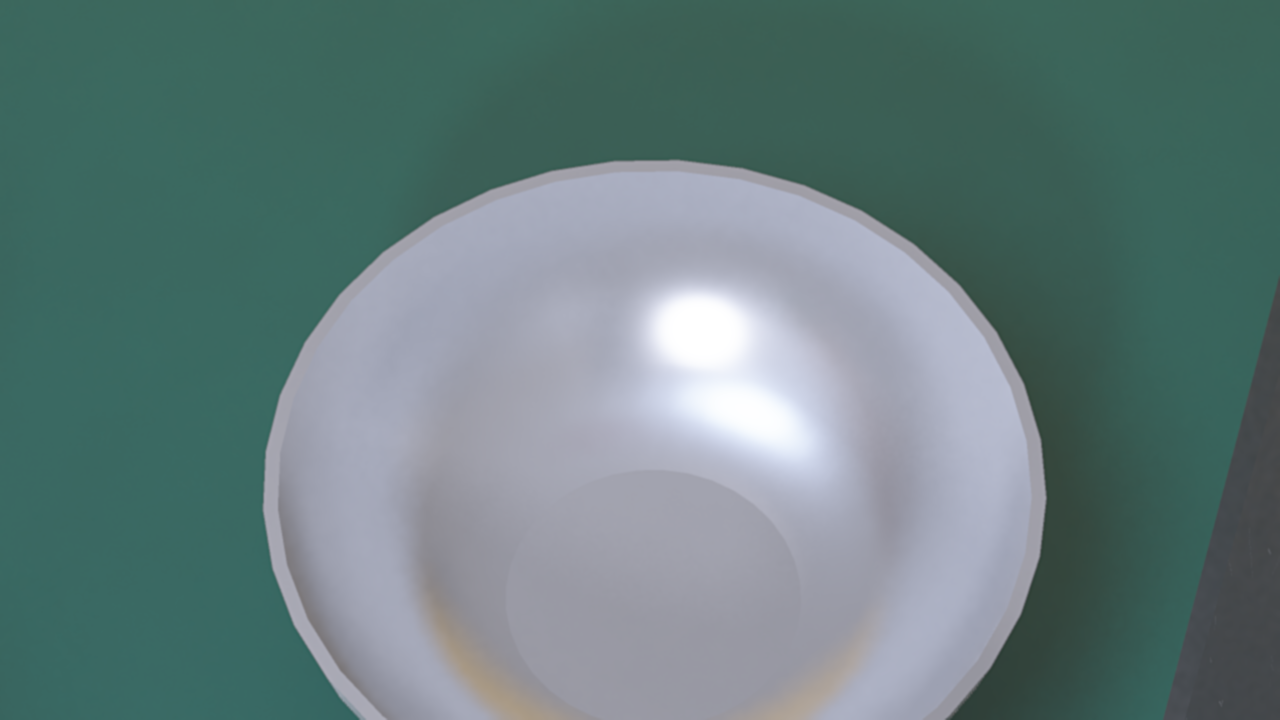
For this image, determine the depth of the spot at pixel [795, 9].
about 903mm
Is it more than 400mm from the camera to the bowl @ [654, 462]? True or false?
true
Let me know the depth of the spot at pixel [958, 644].
about 770mm
Say the depth of the spot at pixel [1167, 640].
about 805mm
From where this photo was taken, how far away is the spot at pixel [543, 508]?
about 818mm
From the bowl @ [654, 462], how far is the spot at pixel [915, 640]?
about 79mm
